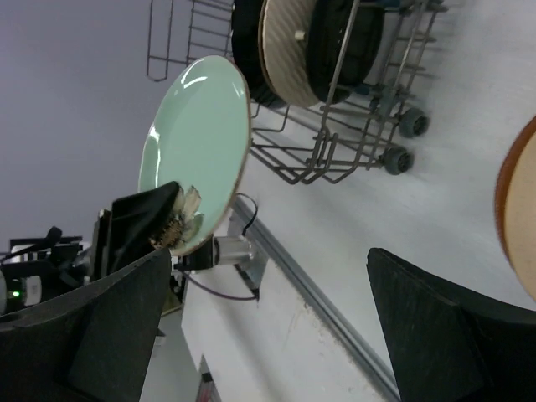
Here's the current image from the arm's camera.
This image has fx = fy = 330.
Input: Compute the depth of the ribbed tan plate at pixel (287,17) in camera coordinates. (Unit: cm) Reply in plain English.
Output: Measured from the camera, the ribbed tan plate at pixel (287,17) is 33.5 cm away.
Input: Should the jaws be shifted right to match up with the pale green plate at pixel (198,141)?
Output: No
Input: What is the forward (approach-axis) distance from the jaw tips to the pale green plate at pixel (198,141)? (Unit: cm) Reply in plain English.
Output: The along-axis distance from the fingertips to the pale green plate at pixel (198,141) works out to 19.3 cm.
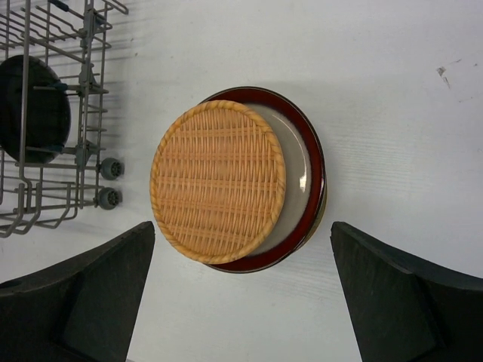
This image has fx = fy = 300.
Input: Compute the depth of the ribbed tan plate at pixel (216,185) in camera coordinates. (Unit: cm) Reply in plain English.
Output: Measured from the camera, the ribbed tan plate is 32.4 cm away.
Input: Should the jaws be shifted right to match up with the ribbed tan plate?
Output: No
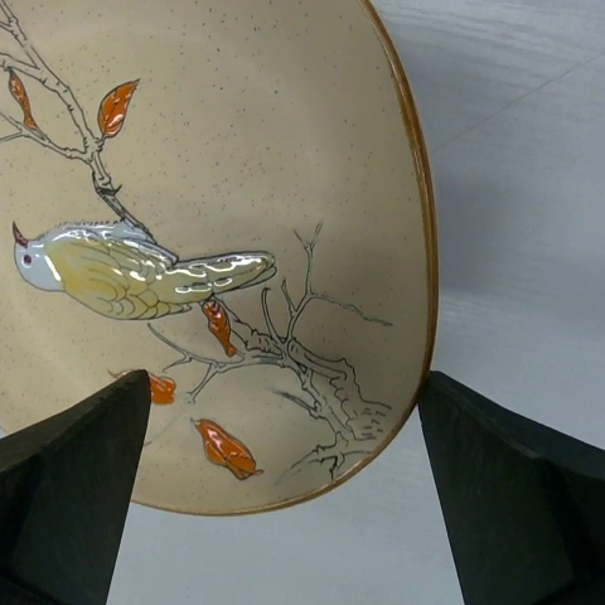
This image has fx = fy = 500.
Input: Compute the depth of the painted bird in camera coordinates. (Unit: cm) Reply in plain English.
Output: Measured from the camera, the painted bird is 17.5 cm away.
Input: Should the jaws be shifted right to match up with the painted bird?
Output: No
